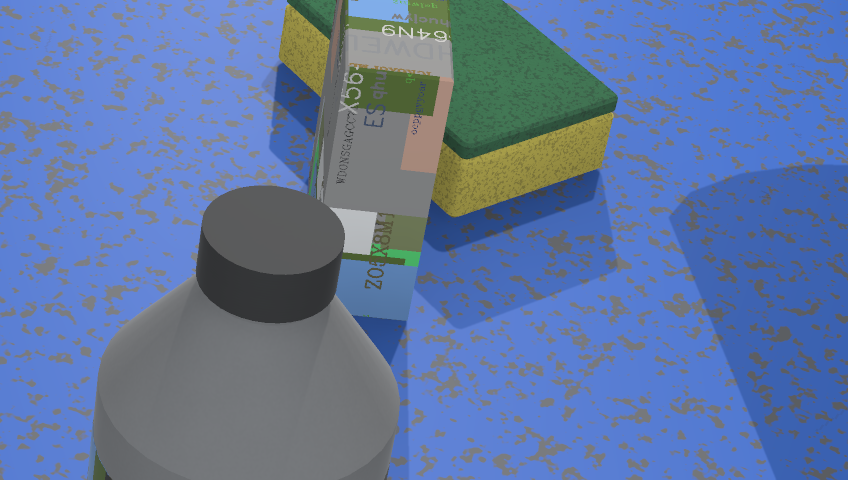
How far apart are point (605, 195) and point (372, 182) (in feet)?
0.395

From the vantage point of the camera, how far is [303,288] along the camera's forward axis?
52.6cm

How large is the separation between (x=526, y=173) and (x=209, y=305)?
272mm

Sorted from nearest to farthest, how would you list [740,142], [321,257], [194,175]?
1. [321,257]
2. [194,175]
3. [740,142]

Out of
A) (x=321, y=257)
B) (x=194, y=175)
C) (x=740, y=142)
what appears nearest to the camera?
(x=321, y=257)

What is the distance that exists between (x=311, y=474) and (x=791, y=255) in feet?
0.983

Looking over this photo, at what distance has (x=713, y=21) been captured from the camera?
0.901m

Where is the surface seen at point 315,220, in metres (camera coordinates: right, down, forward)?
(-0.023, -0.004, 0.537)

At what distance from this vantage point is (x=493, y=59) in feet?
2.648

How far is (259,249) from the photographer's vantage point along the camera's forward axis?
0.527m

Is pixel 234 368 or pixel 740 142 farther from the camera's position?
pixel 740 142

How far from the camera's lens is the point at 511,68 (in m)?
0.805

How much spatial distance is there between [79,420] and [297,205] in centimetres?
17.3

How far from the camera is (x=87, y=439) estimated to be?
685 millimetres

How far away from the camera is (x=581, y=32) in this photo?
2.895 feet

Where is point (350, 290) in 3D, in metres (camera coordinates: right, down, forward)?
(-0.021, 0.015, 0.736)

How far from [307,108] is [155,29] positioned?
2.44 inches

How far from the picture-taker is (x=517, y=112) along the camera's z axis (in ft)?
2.578

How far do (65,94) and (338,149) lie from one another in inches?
5.41

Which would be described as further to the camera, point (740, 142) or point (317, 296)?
point (740, 142)

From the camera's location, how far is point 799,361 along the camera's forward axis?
2.487 ft

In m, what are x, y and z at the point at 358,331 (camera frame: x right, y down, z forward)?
(-0.014, 0.020, 0.555)
